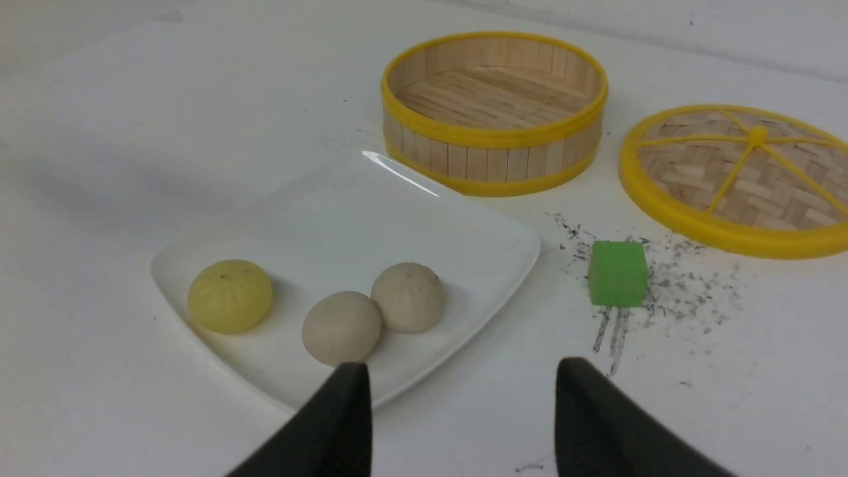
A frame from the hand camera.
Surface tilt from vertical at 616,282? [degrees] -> about 8 deg
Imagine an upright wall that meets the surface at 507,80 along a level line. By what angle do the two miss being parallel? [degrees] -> about 83 deg
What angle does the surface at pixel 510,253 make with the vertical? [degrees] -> about 59 deg
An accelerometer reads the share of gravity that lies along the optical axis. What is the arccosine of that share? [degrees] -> about 50 deg
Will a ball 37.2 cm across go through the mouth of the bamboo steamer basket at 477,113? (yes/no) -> no
